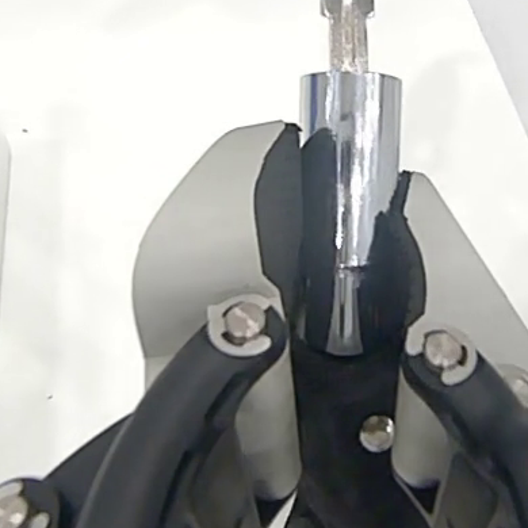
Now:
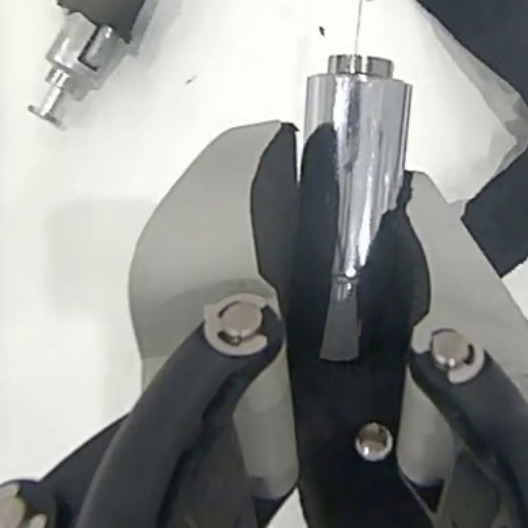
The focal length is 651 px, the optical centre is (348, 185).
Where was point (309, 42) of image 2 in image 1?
hidden
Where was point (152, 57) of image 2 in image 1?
hidden
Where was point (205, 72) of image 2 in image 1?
hidden
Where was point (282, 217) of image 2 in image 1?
on the gripper
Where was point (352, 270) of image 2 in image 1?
moved
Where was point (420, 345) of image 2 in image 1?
on the gripper
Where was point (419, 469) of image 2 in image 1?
on the gripper
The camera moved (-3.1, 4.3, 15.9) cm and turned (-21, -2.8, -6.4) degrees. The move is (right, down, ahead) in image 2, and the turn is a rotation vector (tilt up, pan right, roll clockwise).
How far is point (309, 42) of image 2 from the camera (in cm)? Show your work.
In image 1: hidden, so can't triangulate
Estimated depth ≈ 22.0 cm
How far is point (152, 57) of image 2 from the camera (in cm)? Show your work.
In image 1: hidden, so can't triangulate
Estimated depth ≈ 21.3 cm
